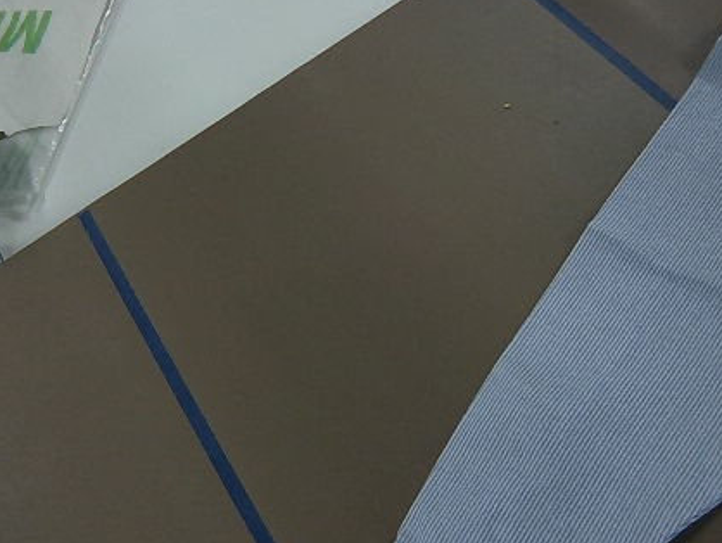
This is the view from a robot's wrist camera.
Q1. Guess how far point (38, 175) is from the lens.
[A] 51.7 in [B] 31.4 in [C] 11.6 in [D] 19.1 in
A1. [B]

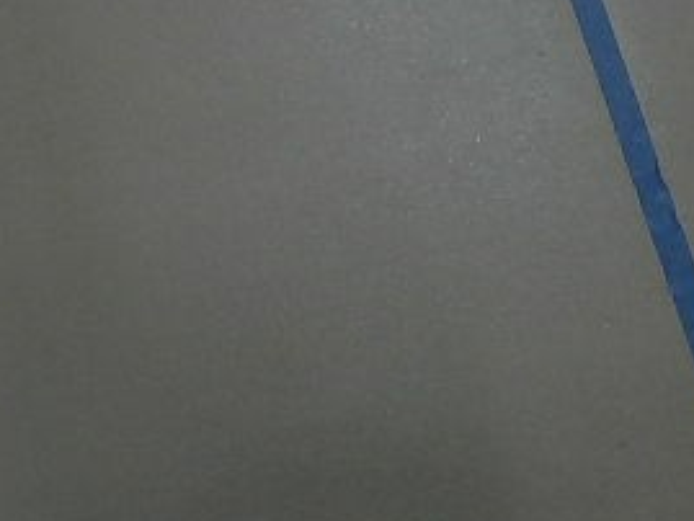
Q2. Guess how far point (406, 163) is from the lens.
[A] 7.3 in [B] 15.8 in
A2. [B]

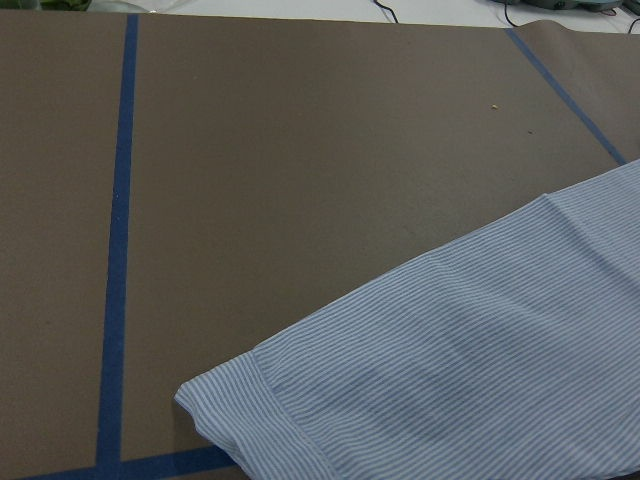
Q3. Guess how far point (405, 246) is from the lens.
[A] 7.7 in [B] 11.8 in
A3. [B]

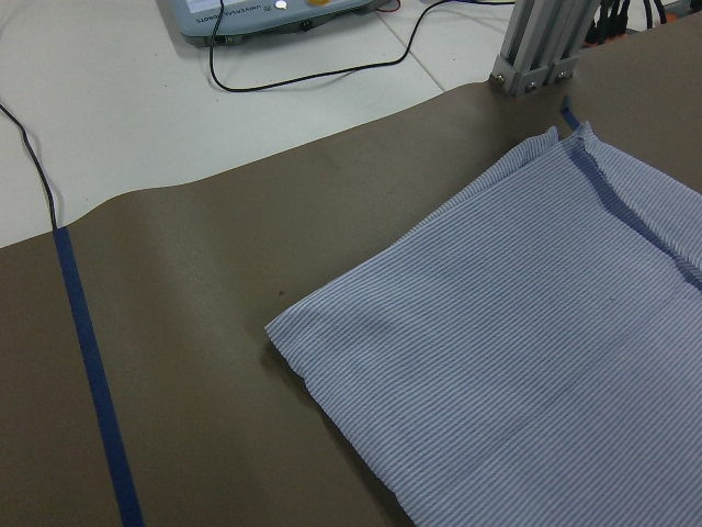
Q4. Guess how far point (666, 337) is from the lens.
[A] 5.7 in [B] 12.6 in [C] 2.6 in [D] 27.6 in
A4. [B]

